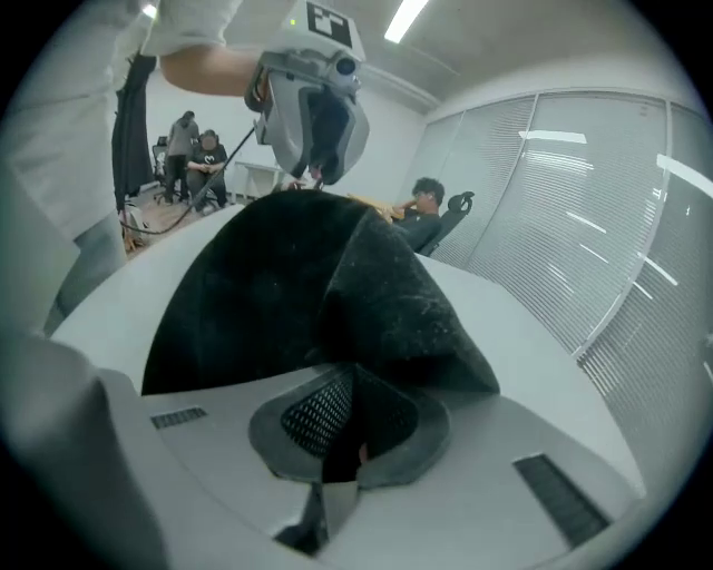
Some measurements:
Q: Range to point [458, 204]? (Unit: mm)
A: That's 992 mm.
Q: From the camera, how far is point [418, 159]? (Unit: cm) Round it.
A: It's roughly 237 cm from the lens.
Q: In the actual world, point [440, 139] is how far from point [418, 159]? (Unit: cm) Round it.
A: Just about 57 cm.
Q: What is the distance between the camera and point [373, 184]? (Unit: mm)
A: 2794 mm.
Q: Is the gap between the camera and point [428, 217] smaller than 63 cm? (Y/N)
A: N
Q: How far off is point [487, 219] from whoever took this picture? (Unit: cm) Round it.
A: I'd estimate 112 cm.
